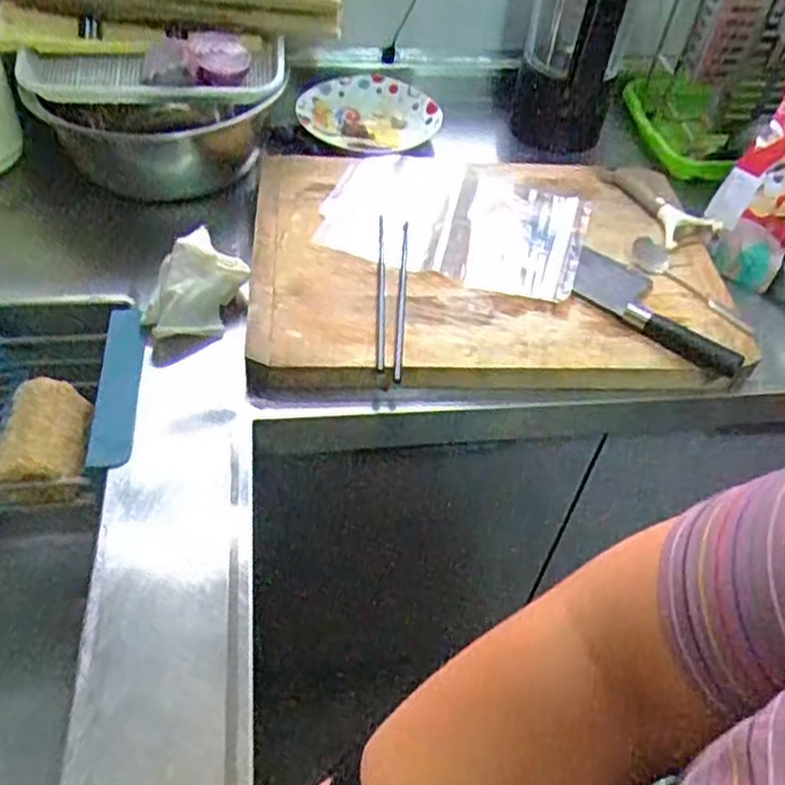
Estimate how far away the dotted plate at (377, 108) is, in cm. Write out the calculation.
Opposite edges: (295, 113), (443, 113)
Physical size ≈ 19.6 cm
Apparent size = 443 - 295 = 148 px
Focal length ≈ 760 px
Distance = focal length · physical size / apparent size = 760 · 19.6 / 148 = 100.6 cm
